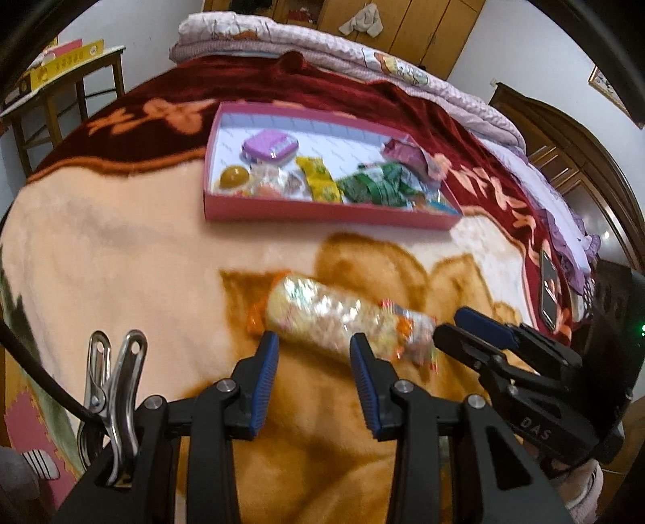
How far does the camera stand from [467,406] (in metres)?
0.061

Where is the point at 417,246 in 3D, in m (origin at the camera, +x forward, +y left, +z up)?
(0.242, -0.111, 0.031)

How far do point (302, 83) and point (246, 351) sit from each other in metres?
0.595

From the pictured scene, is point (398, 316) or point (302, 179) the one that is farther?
point (302, 179)

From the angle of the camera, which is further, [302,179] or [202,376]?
[302,179]

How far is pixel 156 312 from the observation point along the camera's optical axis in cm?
14.2

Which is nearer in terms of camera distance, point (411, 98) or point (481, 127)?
point (411, 98)

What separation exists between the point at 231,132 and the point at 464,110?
1247 millimetres

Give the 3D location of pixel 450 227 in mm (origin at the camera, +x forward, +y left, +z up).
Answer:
(264, -169, 59)

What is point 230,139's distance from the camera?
0.244m

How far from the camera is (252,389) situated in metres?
0.077

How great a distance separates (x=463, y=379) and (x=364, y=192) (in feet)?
0.642

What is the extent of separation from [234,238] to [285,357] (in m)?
0.099

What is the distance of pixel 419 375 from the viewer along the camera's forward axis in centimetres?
17.1

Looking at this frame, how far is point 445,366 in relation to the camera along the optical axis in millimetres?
181

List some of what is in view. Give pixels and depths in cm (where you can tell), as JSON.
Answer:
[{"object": "pink tray", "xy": [322, 211], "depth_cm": 20.0}, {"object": "long yellow cracker pack", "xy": [322, 312], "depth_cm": 15.1}, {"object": "phone", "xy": [549, 286]}]

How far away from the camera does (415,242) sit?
0.244 meters

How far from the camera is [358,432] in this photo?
5.41 inches
